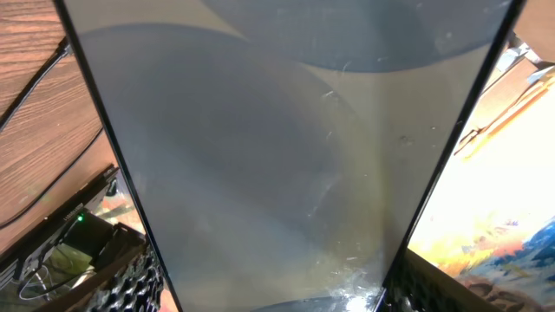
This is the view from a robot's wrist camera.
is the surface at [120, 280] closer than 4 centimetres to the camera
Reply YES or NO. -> NO
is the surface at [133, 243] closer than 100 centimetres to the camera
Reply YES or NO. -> YES
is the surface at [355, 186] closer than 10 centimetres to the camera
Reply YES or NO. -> YES
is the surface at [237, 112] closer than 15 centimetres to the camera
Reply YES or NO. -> YES
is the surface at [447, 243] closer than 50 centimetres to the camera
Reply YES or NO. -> NO
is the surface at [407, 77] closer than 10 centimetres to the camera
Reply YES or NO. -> YES
